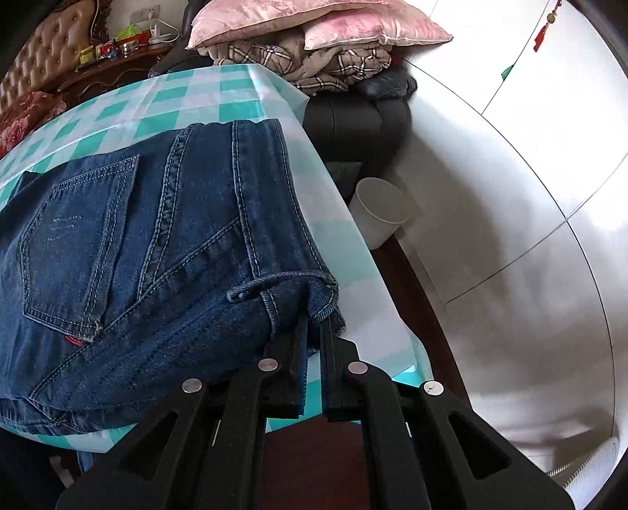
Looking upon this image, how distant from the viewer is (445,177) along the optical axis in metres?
0.718

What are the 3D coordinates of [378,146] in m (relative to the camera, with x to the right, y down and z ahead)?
(0.224, -0.403, 0.773)

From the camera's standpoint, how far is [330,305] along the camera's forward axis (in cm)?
12.0

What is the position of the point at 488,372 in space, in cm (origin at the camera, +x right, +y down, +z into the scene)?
(64.3, 42.2, 65.8)

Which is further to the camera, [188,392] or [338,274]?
[338,274]

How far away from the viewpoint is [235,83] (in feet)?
1.006

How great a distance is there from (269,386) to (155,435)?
0.134 feet

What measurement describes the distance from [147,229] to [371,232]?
0.831m

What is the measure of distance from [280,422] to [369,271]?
12.3 centimetres

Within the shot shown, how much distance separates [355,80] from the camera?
0.633 meters

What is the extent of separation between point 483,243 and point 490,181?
199 mm

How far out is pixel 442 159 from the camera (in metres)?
0.707

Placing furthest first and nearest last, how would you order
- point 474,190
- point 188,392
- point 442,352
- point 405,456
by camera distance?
point 442,352, point 474,190, point 188,392, point 405,456

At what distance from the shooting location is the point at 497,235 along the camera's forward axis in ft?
1.914

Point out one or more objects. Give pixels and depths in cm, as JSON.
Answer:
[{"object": "table", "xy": [243, 98], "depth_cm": 27.8}, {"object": "white cup", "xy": [380, 207], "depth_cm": 92.2}]

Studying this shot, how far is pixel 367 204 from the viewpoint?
915mm

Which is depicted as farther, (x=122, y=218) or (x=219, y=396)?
(x=122, y=218)

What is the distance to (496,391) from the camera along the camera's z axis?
2.016 feet
